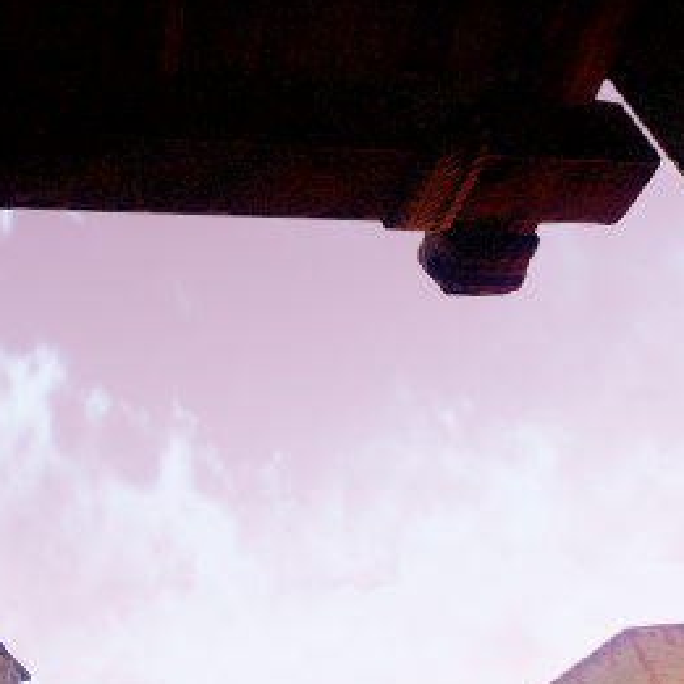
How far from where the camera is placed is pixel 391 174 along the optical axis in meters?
1.84

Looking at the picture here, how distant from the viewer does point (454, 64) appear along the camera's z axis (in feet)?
6.98

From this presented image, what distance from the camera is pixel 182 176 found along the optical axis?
168cm

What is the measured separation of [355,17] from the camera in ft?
6.58

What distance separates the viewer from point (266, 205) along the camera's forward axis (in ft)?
5.87
